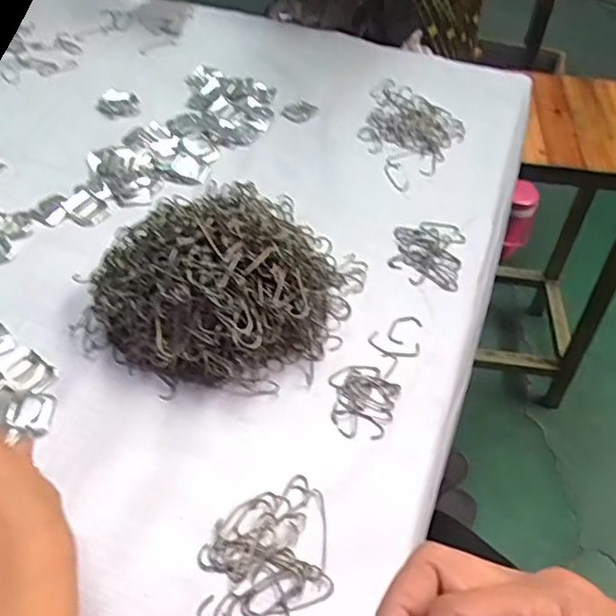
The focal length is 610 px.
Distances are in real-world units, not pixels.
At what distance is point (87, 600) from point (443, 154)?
0.51 meters

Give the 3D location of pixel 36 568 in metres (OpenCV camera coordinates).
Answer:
(-0.120, 0.115, 0.274)

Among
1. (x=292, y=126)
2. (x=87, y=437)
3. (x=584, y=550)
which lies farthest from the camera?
(x=584, y=550)

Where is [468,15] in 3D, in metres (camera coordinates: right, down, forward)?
(0.254, -0.464, 0.956)

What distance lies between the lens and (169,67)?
0.74 m

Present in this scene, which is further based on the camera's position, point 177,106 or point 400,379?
point 177,106

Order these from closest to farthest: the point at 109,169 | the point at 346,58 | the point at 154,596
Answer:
1. the point at 154,596
2. the point at 109,169
3. the point at 346,58

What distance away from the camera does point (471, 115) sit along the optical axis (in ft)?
2.25

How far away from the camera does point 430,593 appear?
0.708ft

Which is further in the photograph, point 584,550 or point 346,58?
point 584,550

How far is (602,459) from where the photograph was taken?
131.5cm

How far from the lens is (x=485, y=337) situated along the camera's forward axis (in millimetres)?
1567

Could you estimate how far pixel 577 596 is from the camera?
0.647 feet

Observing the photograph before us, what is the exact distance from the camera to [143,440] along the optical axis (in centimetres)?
40.6

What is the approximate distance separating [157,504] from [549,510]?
1.07 m

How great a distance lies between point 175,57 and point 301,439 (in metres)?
0.55

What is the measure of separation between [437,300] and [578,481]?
998 mm

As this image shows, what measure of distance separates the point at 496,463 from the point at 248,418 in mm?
1003

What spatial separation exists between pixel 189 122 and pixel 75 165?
0.414 feet

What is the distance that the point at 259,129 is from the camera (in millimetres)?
656

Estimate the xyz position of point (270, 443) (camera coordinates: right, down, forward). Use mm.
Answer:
(-25, 90, 406)

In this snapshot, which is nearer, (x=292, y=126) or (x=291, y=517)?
(x=291, y=517)

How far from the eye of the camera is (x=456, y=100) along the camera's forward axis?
698 mm
